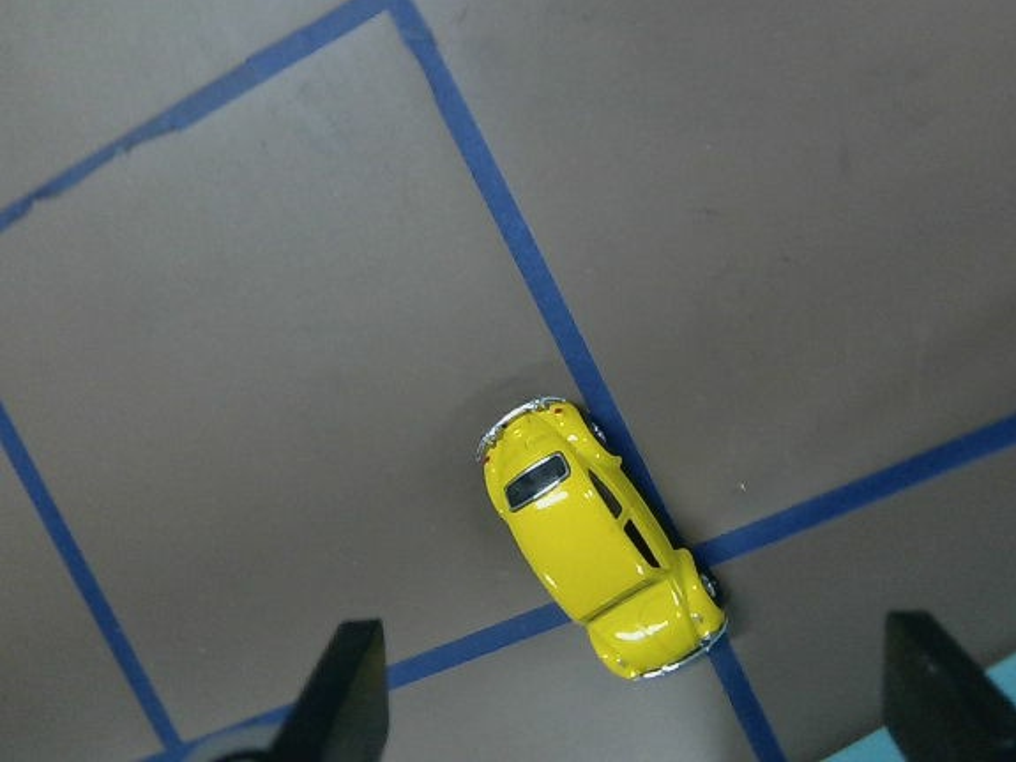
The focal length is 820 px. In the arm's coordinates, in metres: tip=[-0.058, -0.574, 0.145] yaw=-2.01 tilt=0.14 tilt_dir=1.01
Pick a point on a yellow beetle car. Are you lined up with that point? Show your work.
Yellow beetle car: at (583, 524)
Going straight down, the gripper lands at: (658, 454)
Error right in the image ≈ -0.024 m
Error up in the image ≈ -0.017 m
Image right, in the arm's axes = (cos(yaw), sin(yaw)) = (cos(-2.01), sin(-2.01)) = (-0.425, -0.905)
Image up, in the arm's axes = (-sin(yaw), cos(yaw)) = (0.905, -0.425)
Move = error right × image right + error up × image up = -0.024 × (-0.425, -0.905) + (-0.017) × (0.905, -0.425) = (-0.005, 0.029) m
Target = tip + move = (-0.058, -0.574) + (-0.005, 0.029) = (-0.063, -0.545) m
Distance to move = √((-0.005)² + 0.029²) = 0.029 m
Lined up (within 0.02 m)? 0.029 ≥ 0.02, so no
